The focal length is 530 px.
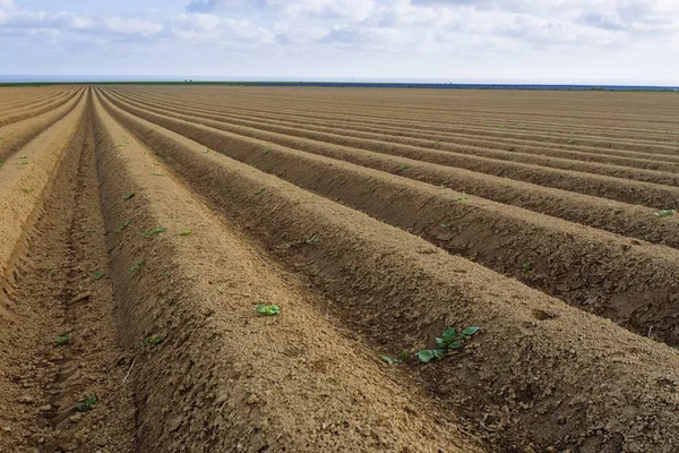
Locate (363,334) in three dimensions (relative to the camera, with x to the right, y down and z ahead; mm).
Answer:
(290, 1288, 6316)

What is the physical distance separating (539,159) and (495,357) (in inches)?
472

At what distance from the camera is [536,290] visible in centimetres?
695

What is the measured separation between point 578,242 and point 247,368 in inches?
224

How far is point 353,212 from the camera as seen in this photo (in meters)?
10.5

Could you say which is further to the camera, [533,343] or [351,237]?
[351,237]

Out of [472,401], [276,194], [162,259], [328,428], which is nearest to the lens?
[328,428]

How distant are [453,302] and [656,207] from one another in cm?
682

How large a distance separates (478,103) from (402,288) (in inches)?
1876

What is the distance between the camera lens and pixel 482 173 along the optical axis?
13906mm

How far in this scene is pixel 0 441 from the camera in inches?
180

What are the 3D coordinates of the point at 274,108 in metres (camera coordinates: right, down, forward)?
(-5.59, -10.16, 45.53)

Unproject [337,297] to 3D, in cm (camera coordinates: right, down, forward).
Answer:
(-2, 98, 735)

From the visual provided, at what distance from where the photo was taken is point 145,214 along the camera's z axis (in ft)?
32.7

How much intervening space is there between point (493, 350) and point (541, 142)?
53.9 feet

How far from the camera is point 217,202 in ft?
42.1

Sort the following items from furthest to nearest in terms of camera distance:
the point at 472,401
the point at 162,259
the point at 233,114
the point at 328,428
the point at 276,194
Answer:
the point at 233,114 → the point at 276,194 → the point at 162,259 → the point at 472,401 → the point at 328,428

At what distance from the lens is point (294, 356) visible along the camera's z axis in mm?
5098

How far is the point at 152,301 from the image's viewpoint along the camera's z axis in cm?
658

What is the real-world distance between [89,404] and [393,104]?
46.8 metres

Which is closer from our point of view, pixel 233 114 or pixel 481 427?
pixel 481 427

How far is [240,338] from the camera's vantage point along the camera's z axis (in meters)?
5.31

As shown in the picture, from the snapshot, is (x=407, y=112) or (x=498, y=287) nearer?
(x=498, y=287)
